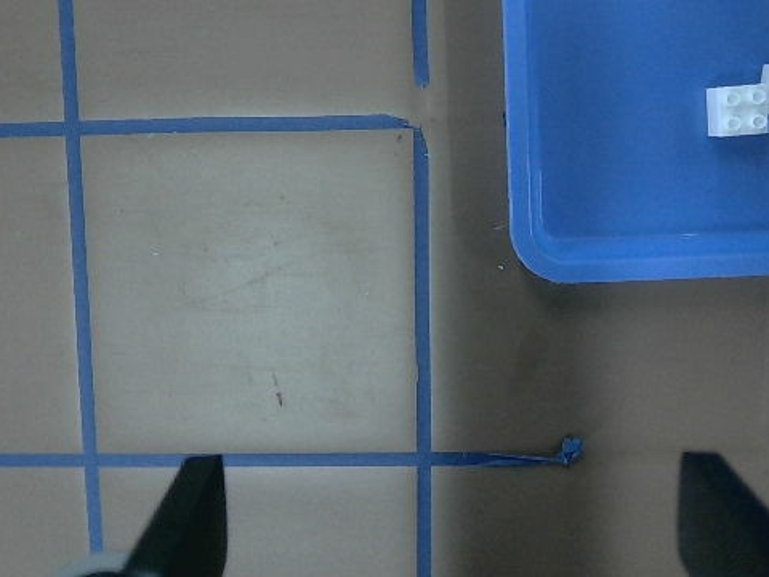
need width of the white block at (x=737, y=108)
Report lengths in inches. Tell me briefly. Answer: In reality, the white block at (x=737, y=108) is 1.5 inches wide.
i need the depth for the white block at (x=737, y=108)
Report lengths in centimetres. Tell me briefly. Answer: The range from the camera to the white block at (x=737, y=108) is 47.7 centimetres.
